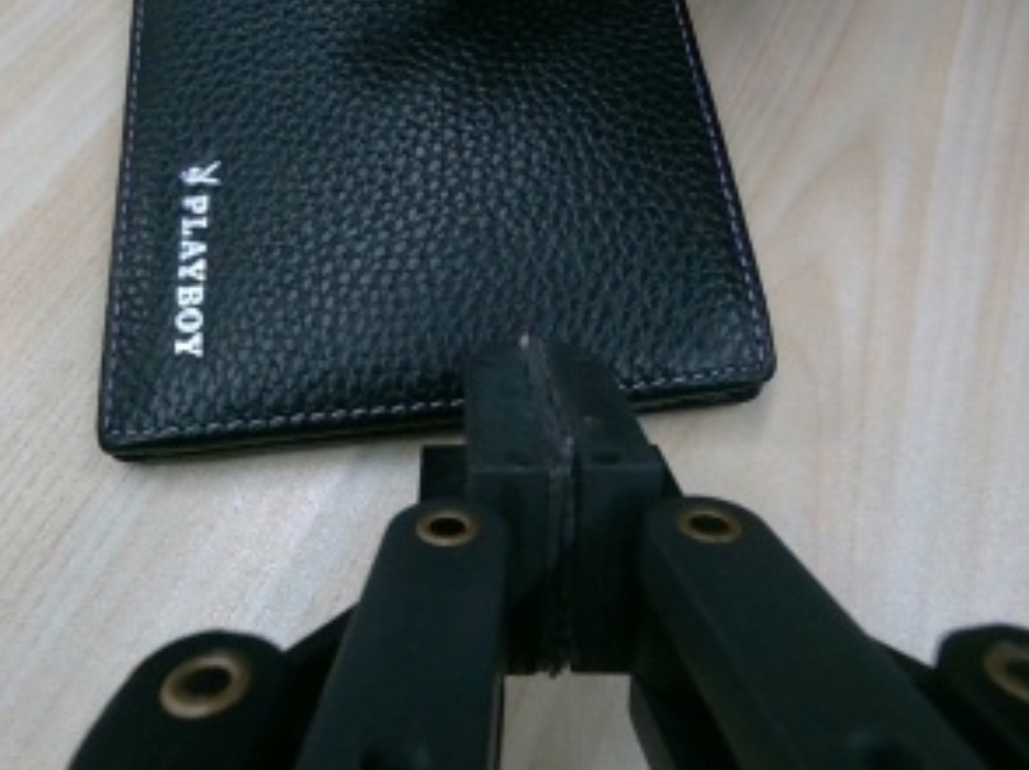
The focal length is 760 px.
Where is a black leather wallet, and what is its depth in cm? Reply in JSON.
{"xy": [425, 183], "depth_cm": 12.2}
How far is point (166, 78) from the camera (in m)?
0.13
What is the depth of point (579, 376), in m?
0.09
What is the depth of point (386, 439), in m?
0.12
